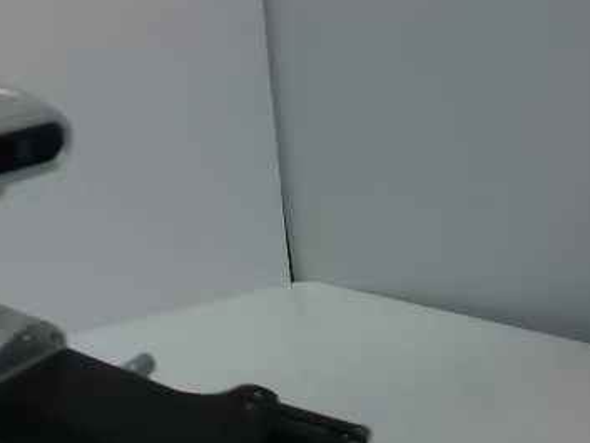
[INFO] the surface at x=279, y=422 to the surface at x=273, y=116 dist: 63.4 cm.
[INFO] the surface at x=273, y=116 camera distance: 97.4 cm.
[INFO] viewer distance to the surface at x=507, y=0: 72.0 cm.
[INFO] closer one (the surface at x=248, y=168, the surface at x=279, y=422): The surface at x=279, y=422.
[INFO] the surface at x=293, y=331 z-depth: 81.6 cm.
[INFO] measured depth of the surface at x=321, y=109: 91.8 cm.
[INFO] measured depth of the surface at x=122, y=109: 89.0 cm.
